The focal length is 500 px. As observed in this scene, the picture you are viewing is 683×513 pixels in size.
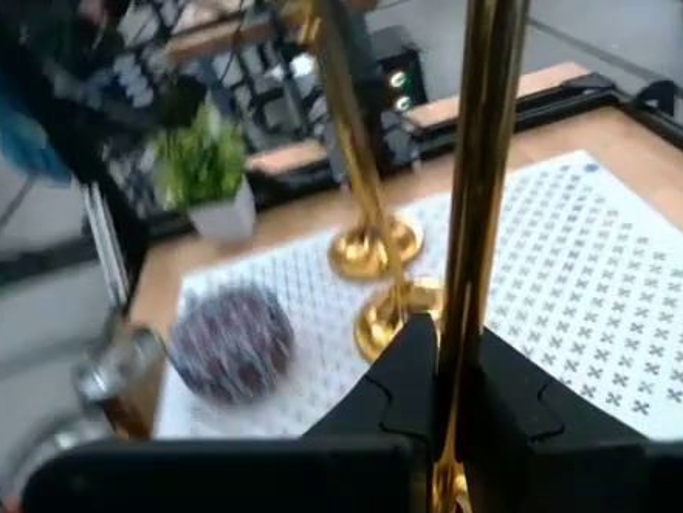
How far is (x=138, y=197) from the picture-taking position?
28.84 inches

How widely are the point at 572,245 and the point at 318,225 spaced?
0.417m

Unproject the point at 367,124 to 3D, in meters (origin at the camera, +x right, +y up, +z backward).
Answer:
(0.038, 0.183, -0.699)

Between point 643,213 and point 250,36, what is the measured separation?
173.8 cm

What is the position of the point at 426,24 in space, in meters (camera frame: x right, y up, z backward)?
(0.690, 1.877, -3.988)

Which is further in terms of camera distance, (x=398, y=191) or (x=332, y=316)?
(x=398, y=191)

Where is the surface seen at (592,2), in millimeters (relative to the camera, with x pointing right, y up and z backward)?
(1869, 1900, -3532)

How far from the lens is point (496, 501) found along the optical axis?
71mm

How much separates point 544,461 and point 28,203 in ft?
11.887

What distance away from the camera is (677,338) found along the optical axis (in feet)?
0.735

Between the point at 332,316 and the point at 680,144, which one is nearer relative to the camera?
the point at 332,316

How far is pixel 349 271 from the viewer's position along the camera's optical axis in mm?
331

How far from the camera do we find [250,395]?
0.874 feet

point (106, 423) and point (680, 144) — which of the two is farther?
point (680, 144)

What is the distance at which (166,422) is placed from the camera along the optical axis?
0.283m

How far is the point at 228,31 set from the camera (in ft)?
5.831

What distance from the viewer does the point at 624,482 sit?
0.037 meters

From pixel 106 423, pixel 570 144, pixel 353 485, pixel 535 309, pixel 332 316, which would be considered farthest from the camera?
pixel 570 144

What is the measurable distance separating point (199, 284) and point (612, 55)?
10.396ft

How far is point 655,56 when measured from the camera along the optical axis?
102.60 inches

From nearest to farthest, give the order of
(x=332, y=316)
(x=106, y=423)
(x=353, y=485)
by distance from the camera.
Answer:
(x=353, y=485)
(x=332, y=316)
(x=106, y=423)

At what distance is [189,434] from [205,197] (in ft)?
1.330

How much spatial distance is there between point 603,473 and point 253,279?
33.1 cm
